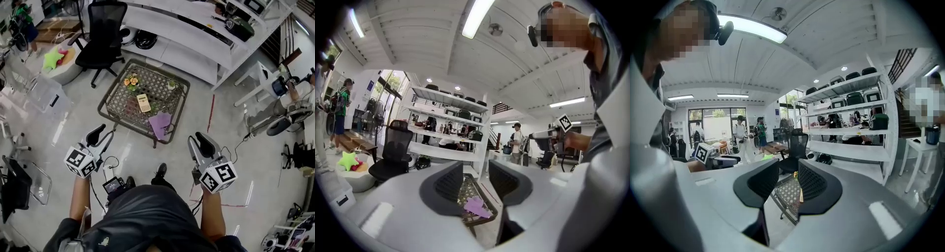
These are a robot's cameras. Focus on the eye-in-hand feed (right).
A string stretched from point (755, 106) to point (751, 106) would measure 0.27 m.
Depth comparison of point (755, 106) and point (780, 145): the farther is point (755, 106).
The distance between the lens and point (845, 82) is 0.98 m.
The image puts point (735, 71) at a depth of 1.64 m.
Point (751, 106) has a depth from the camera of 4.49 m.
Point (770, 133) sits 4.91 m from the camera.
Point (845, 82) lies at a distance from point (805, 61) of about 1.14 m.
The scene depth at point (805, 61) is 1.52 m.
